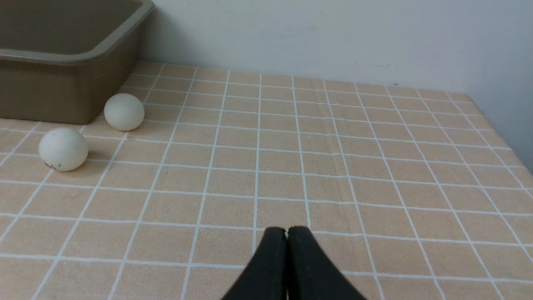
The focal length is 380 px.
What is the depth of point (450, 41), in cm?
54.4
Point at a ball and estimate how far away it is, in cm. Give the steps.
Pixel: (63, 146)
Opposite edges: (47, 133), (79, 165)
Size in pixels = √((79 − 47)² + (165 − 133)²) = 45 px
Physical size ≈ 3.9 cm
Distance from the camera = focal length × physical size ÷ size in pixels = 380 × 3.9 ÷ 45 = 32.9 cm
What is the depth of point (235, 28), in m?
0.544
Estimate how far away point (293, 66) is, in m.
0.574
